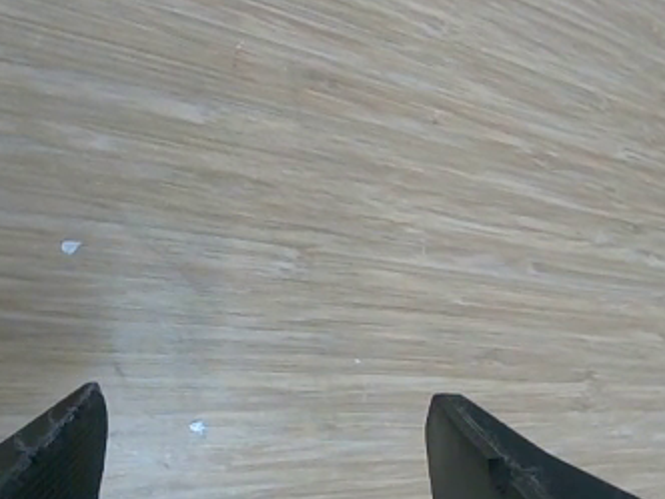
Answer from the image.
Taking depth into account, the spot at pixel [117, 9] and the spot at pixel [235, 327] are 8.8 centimetres apart.
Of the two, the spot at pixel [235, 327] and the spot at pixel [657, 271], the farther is the spot at pixel [657, 271].
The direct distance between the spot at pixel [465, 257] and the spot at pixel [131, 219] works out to 12.1 centimetres.
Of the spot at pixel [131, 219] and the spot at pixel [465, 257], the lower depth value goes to the spot at pixel [131, 219].
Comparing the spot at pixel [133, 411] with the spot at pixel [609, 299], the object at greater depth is the spot at pixel [609, 299].
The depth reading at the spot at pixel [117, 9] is 19.8 centimetres.
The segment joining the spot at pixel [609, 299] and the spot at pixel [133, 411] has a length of 20.4 centimetres.
